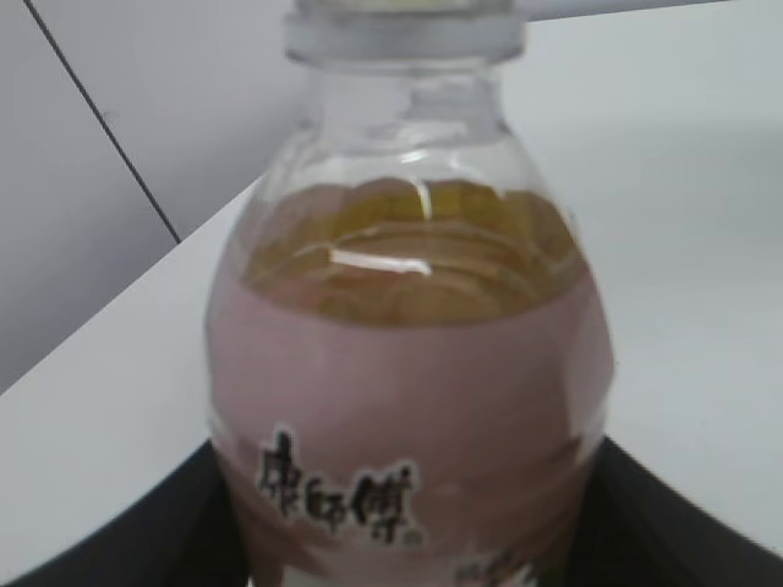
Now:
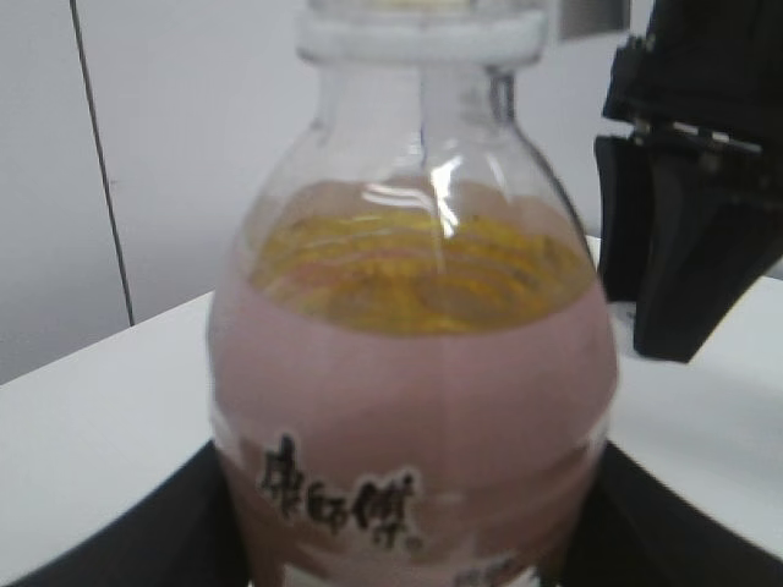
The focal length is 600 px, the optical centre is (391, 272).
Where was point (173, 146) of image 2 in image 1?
[147, 54]
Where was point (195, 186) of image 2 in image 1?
[186, 90]
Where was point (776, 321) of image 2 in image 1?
out of view
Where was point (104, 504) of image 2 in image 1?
[188, 410]
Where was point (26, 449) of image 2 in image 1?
[107, 382]
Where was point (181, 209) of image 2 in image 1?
[182, 119]
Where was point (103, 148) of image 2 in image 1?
[79, 79]
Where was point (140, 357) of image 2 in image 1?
[187, 272]
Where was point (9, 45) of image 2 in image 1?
out of view
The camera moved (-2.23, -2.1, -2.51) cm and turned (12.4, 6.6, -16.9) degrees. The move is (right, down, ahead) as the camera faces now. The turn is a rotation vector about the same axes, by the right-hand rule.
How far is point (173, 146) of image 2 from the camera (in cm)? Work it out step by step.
Same point in image 1: (147, 54)
Lens distortion: small
Without the rotation = (147, 54) rotated by (-12.4, -6.6, 16.9) degrees = (138, 115)
Shift in x = 138 - 173 = -35 px
Pixels from centre = 138 - 391 = -253 px
Depth = (focal length · move right - pixels from centre · move ahead) / shift = (600 · (-2.23) - (-253) · (-2.51)) / (-35) = (-1338 - 635.03) / (-35) = -1973.03 / (-35) = 56.4 cm
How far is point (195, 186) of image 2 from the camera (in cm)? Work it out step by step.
Same point in image 1: (186, 90)
Lens distortion: small
Without the rotation = (186, 90) rotated by (-12.4, -6.6, 16.9) degrees = (163, 158)
Shift in x = 163 - 195 = -32 px
Pixels from centre = 163 - 391 = -228 px
Depth = (focal length · move right - pixels from centre · move ahead) / shift = (600 · (-2.23) - (-228) · (-2.51)) / (-32) = (-1338 - 572.28) / (-32) = -1910.28 / (-32) = 59.7 cm
